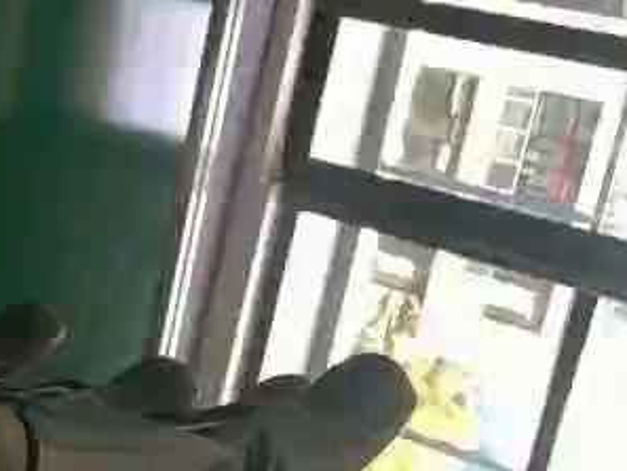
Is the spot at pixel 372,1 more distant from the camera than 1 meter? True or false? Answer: true
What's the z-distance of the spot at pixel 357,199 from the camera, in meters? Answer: It's roughly 2.519 meters from the lens.
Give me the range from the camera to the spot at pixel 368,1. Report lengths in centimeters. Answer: Around 250.3 centimeters.
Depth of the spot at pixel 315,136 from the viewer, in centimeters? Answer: It's 261.9 centimeters away.
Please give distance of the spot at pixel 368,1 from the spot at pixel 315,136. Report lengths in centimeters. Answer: About 40.3 centimeters apart.
